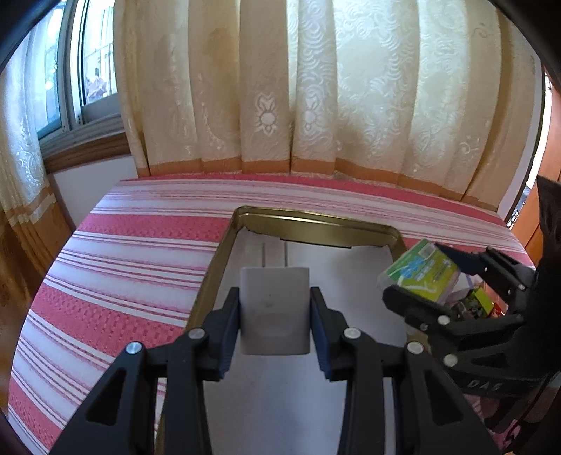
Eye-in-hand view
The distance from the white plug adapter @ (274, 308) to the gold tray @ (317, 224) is 0.160 meters.
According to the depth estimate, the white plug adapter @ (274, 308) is 0.103 meters from the camera.
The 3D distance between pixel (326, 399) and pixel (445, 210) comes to 0.478 meters.
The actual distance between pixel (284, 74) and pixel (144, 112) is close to 0.266 meters.
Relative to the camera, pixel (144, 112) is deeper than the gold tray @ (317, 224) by 0.052 meters.
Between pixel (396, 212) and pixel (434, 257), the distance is 0.241 meters.
